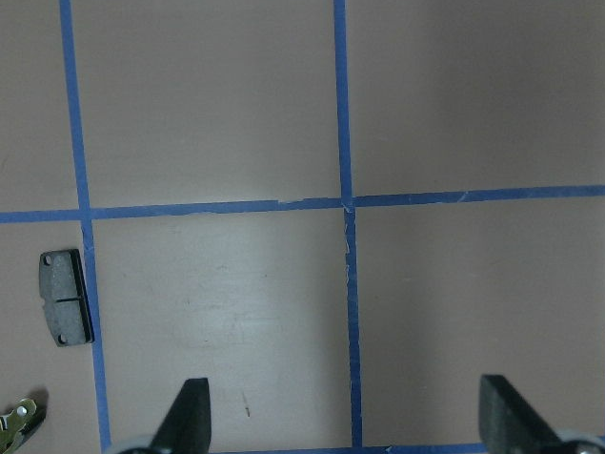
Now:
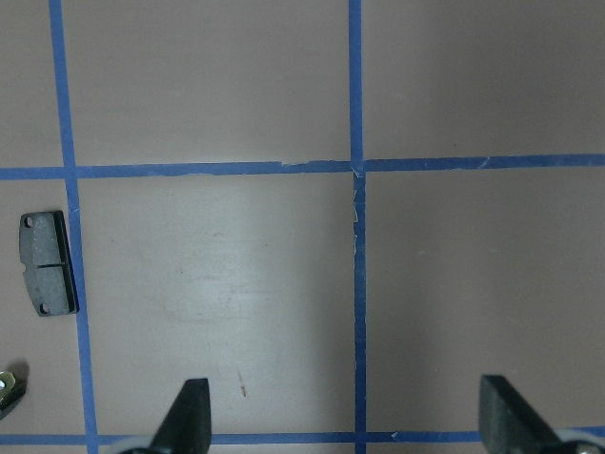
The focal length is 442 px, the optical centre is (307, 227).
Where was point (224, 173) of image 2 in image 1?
[226, 211]
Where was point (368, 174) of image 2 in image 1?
[357, 209]
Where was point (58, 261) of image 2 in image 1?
[75, 296]
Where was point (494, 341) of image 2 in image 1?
[478, 360]
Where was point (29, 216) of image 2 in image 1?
[48, 255]
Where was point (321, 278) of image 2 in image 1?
[317, 305]
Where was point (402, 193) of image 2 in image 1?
[389, 225]
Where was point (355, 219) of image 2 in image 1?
[347, 251]
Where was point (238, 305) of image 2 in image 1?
[241, 332]
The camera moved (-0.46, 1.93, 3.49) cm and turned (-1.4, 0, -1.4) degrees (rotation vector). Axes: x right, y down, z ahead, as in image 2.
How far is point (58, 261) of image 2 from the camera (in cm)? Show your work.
Same point in image 1: (75, 296)
Lens distortion: small
Corrected for the turn = (75, 296) rotated by (1.4, 0, 1.4) degrees = (74, 279)
Disparity in y = 279 - 261 = 18 px
Pixels from centre = 279 - 227 = 52 px
Depth = (focal length * move down - pixels from centre * move ahead) / disparity = (442 * 1.93 - 52 * 3.49) / 18 = (853.06 - 181.48) / 18 = 671.58 / 18 = 37.3 cm
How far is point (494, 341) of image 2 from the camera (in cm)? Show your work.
Same point in image 1: (478, 360)
Lens distortion: small
Corrected for the turn = (478, 360) rotated by (1.4, 0, 1.4) degrees = (474, 352)
Disparity in x = 474 - 494 = -20 px
Pixels from centre = 474 - 307 = 167 px
Depth = (focal length * move right - pixels from centre * move ahead) / disparity = (442 * (-0.46) - 167 * 3.49) / (-20) = (-203.32 - 582.83) / (-20) = -786.15 / (-20) = 39.3 cm
